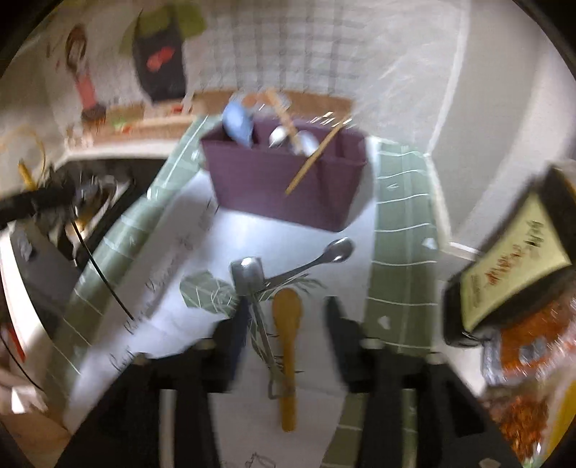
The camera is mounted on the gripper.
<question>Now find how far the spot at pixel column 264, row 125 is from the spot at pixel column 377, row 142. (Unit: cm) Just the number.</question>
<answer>19.3</answer>
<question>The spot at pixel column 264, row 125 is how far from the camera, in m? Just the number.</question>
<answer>0.253</answer>
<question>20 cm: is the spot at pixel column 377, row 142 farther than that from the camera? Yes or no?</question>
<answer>yes</answer>
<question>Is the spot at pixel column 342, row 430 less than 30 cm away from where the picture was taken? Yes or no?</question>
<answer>yes</answer>
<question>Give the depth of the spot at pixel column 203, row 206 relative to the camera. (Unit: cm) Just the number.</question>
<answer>30.2</answer>
